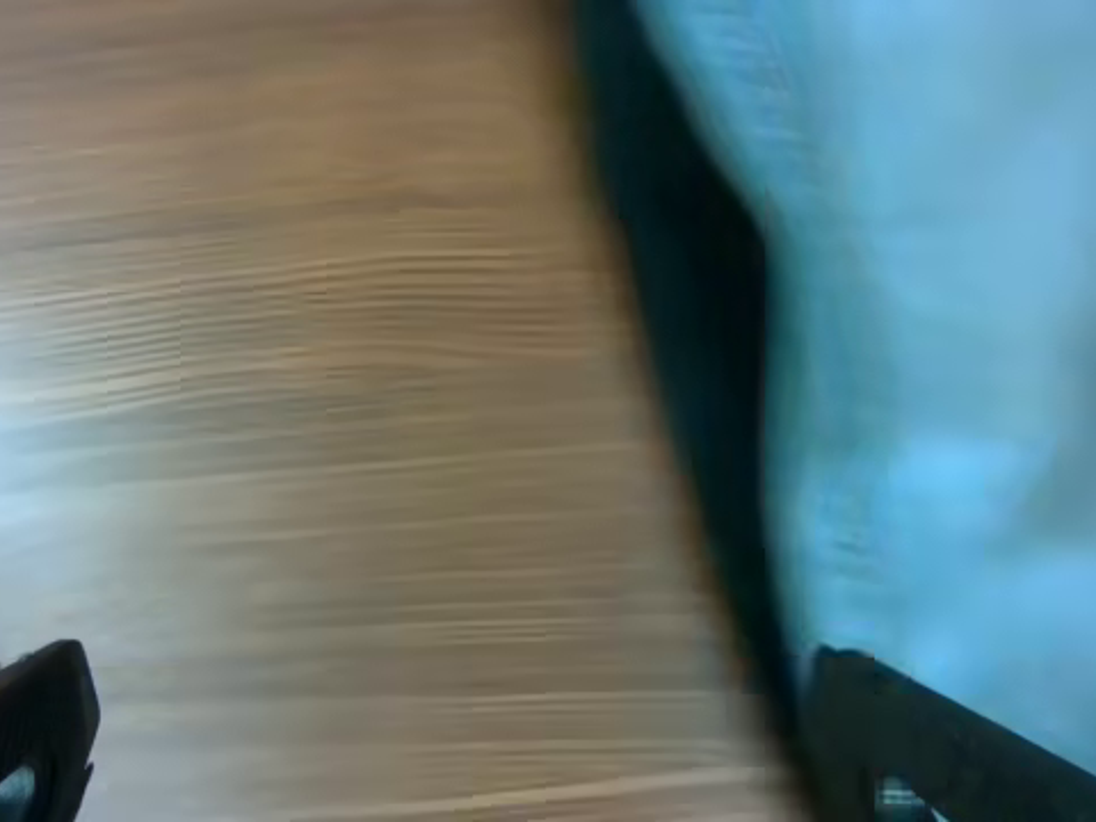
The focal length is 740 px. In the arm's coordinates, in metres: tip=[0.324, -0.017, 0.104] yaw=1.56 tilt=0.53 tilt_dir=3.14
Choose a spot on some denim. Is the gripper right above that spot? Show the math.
Denim: at (951, 364)
Where the gripper would land: (469, 570)
Error right in the image ~ 0.138 m
Error up in the image ~ 0.059 m
Image right, in the arm's axes = (cos(yaw), sin(yaw)) = (cos(1.56), sin(1.56)) = (0.011, 1.000)
Image up, in the arm's axes = (-sin(yaw), cos(yaw)) = (-1.000, 0.011)
Move = error right * image right + error up * image up = 0.138 * (0.011, 1.000) + 0.059 * (-1.000, 0.011) = (-0.057, 0.139) m
New position = tip + move = (0.324, -0.017) + (-0.057, 0.139) = (0.267, 0.122) m
Length of the move = sqrt((-0.057)**2 + 0.139**2) = 0.150 m
Lined up (within 0.02 m)? 0.150 >= 0.02, so no
